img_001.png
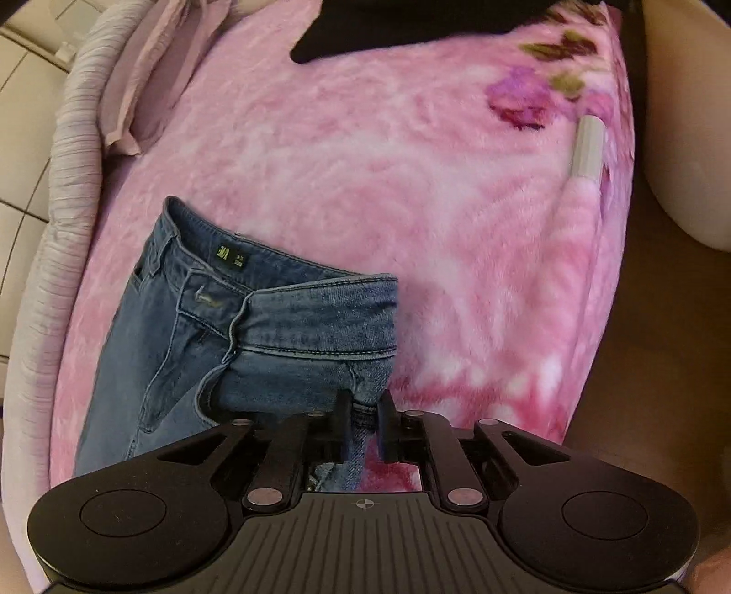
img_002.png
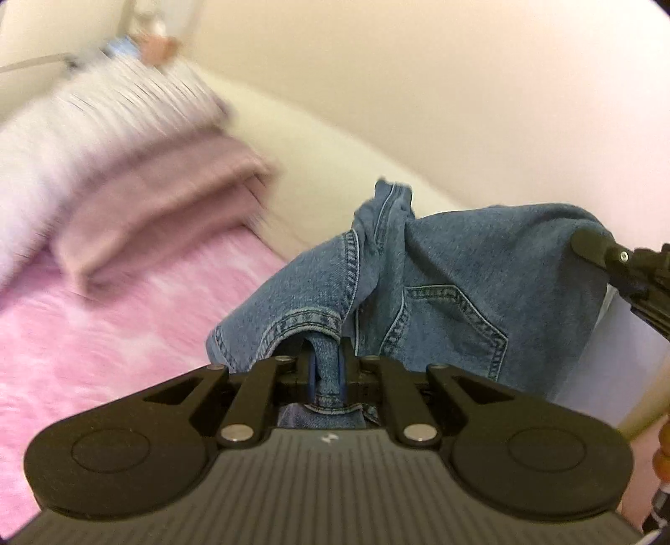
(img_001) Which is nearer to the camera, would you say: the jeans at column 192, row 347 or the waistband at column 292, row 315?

The waistband.

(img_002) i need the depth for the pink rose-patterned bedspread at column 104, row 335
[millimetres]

409 millimetres.

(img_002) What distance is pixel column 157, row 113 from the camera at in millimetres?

472 millimetres.

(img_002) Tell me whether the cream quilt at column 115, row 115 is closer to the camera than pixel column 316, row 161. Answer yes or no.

Yes.

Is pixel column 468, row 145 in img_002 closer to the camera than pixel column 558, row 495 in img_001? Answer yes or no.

No.

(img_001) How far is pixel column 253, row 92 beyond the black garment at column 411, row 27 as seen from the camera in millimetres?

141 millimetres.

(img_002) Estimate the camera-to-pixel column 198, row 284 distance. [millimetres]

562 millimetres.

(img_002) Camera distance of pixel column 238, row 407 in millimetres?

71 millimetres.

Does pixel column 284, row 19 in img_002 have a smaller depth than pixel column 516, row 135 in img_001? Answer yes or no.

No.

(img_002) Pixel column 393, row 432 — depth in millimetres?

63 millimetres.

